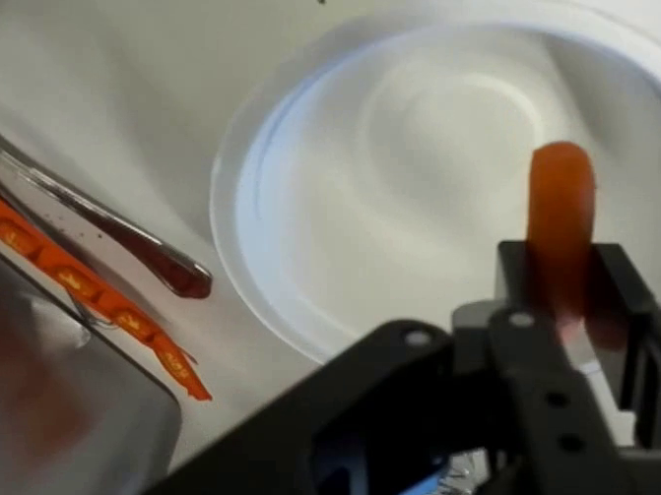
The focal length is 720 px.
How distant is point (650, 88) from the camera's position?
7.71 inches

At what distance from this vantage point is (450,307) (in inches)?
11.16

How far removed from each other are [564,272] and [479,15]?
6.3 centimetres

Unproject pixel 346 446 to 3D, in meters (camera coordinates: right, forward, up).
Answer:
(0.002, 0.100, -0.027)

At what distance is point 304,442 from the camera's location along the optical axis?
97 mm

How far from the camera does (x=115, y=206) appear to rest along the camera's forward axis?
292 mm

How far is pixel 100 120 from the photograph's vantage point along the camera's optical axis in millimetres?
265

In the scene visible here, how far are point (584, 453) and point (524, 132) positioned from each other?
0.174m

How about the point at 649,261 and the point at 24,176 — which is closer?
the point at 649,261

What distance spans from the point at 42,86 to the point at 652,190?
8.17 inches

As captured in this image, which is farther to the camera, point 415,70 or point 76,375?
point 76,375

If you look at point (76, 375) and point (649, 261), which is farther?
point (76, 375)

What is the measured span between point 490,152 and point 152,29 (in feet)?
0.390

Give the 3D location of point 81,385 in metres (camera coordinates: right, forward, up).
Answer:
(-0.107, 0.336, -0.060)

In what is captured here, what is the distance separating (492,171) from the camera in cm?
25.4

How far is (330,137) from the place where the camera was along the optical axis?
0.252 m

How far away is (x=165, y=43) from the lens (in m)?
0.242

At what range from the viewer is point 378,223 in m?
0.273

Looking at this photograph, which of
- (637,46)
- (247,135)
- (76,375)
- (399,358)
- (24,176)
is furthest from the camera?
(76,375)

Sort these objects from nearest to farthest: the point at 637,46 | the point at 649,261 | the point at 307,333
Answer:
the point at 637,46 → the point at 649,261 → the point at 307,333

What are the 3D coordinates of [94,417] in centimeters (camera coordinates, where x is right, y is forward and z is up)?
(-10.1, 33.6, -7.4)

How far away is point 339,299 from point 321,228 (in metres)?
0.027

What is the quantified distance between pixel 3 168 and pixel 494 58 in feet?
0.596
